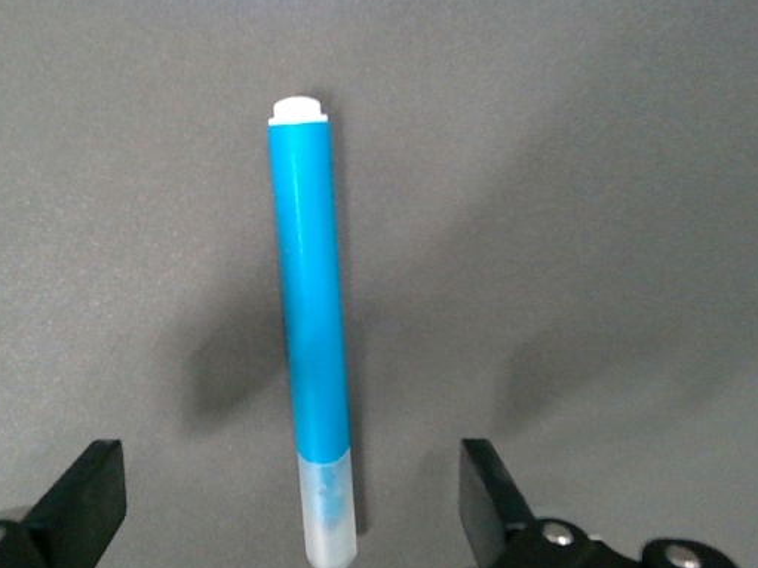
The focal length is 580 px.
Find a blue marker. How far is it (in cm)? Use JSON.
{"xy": [300, 129], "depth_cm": 13.9}
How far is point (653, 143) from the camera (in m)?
0.15
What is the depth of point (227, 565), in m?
0.18
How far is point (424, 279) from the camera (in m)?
0.16
